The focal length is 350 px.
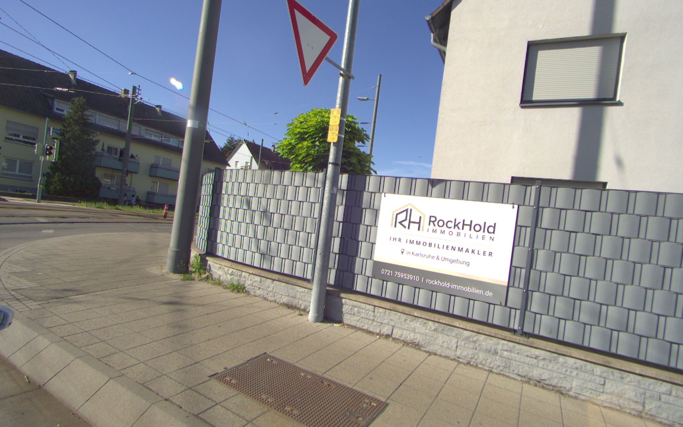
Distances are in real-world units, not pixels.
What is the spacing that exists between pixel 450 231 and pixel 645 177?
5621 mm

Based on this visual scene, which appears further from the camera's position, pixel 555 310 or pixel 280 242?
pixel 280 242

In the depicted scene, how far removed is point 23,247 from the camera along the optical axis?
683cm

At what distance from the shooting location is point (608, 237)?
319 cm

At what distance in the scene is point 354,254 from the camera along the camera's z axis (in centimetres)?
443

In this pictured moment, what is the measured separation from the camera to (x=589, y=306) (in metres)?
3.22

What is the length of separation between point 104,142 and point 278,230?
3763 centimetres

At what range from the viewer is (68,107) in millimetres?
31525

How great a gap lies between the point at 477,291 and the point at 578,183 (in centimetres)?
540

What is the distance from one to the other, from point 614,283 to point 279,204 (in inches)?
155

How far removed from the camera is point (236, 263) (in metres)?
5.69

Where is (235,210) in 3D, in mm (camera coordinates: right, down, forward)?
(-1710, -196, 5595)

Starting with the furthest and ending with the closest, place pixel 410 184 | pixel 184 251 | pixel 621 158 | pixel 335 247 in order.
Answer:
pixel 621 158 → pixel 184 251 → pixel 335 247 → pixel 410 184

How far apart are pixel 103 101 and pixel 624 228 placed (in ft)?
151

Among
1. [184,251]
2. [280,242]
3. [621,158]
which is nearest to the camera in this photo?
[280,242]

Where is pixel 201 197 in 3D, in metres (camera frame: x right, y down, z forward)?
(-2.96, -0.52, 7.37)

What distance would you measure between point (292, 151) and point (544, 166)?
5.39 m

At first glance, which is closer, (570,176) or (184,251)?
(184,251)

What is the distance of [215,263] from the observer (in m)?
5.68

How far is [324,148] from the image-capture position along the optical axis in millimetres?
6653

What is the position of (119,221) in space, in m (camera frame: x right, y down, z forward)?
(-10.25, -0.09, 16.09)

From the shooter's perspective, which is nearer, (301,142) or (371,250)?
(371,250)

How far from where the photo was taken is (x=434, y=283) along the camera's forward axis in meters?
3.91
